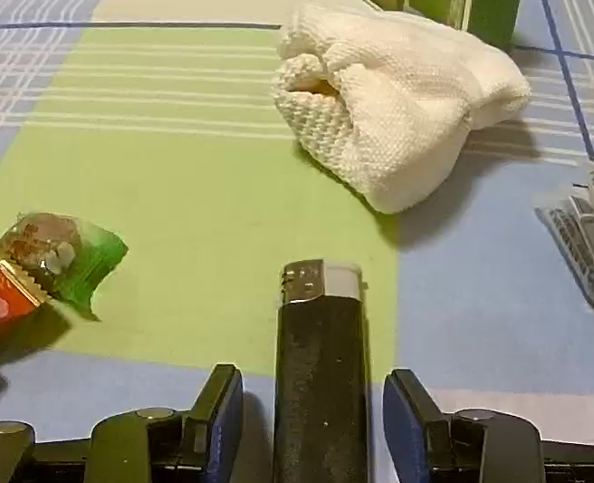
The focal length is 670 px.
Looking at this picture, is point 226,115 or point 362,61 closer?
point 362,61

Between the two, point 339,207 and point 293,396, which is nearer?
point 293,396

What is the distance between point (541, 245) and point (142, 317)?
12.7 centimetres

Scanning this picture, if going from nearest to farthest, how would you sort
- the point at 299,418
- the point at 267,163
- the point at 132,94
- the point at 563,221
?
1. the point at 299,418
2. the point at 563,221
3. the point at 267,163
4. the point at 132,94

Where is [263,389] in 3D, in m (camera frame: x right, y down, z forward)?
(-0.009, 0.039, 0.177)

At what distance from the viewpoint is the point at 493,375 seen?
17.9cm

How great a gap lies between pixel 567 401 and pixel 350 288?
0.225 feet

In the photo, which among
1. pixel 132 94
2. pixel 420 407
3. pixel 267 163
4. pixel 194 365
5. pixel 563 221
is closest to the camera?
pixel 420 407

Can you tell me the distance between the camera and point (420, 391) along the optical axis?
118mm

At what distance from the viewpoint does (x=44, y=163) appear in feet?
0.780

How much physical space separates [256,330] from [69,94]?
0.466 feet

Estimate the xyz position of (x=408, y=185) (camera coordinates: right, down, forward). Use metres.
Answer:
(0.033, -0.017, 0.198)

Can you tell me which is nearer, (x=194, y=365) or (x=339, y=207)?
(x=194, y=365)

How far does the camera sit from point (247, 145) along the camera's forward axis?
0.797 feet

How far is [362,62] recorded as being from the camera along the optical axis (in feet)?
0.664

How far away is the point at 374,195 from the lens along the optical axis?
19.9cm

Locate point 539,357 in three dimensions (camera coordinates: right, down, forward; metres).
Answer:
(0.069, 0.033, 0.182)

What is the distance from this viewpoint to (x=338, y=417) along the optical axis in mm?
159

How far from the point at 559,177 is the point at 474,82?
0.165ft

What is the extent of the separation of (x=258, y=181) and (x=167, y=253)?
0.139 ft

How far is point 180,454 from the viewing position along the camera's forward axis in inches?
3.86

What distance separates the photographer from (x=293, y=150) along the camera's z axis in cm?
24.1
